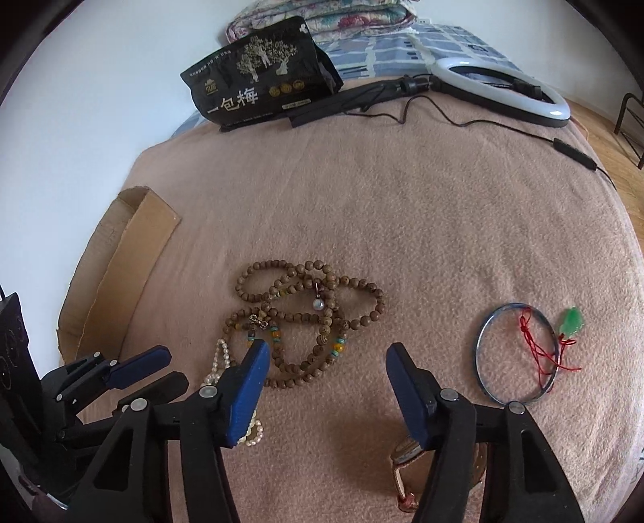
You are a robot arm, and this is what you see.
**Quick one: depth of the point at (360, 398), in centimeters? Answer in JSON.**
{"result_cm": 14.0}

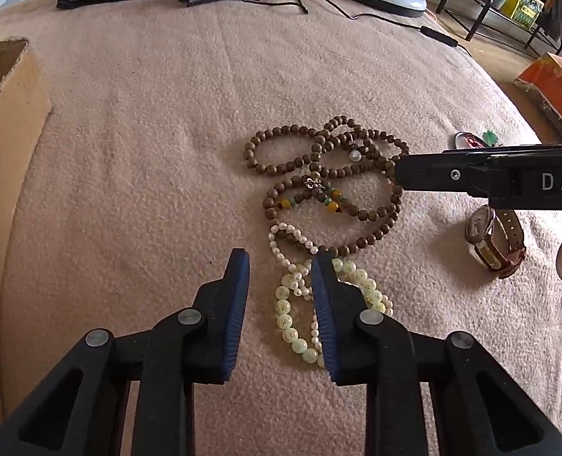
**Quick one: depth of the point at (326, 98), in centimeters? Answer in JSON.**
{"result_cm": 23.2}

